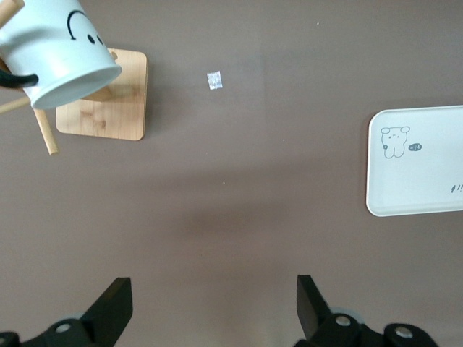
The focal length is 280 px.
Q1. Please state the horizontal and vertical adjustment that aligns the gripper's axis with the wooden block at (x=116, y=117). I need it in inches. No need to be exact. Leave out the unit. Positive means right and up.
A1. [-8, 6]

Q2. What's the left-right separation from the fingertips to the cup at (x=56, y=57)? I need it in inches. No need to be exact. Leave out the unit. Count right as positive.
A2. -6

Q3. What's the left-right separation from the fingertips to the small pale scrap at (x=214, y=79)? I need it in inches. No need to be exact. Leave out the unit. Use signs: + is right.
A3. -1

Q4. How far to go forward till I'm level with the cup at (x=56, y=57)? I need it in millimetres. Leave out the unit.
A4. 92

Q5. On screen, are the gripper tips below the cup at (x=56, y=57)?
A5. yes

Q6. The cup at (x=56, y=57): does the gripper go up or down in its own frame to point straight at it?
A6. up

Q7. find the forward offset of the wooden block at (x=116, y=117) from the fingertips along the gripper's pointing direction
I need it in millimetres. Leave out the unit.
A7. 370

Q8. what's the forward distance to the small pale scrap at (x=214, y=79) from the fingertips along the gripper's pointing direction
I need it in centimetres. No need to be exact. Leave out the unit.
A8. 38

